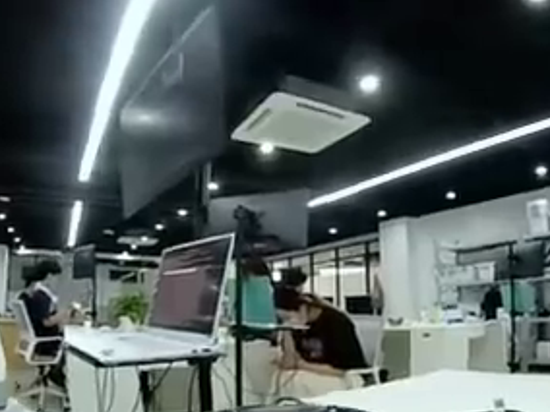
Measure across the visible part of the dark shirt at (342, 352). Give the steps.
True size ≈ 42.1 cm
Opposite edges: (310, 324), (362, 369)
Size in pixels = √((362 - 310)² + (369 - 324)²) = 69 px
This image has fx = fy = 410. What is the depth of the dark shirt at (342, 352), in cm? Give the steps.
Distance = focal length × true size / size in pixels = 410 × 42.1 / 69 = 250.2 cm
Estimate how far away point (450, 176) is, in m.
5.374
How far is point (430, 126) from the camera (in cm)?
398.2
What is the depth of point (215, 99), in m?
0.752
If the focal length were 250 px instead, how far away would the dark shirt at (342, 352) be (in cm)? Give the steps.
Distance = focal length × true size / size in pixels = 250 × 42.1 / 69 = 152.5 cm
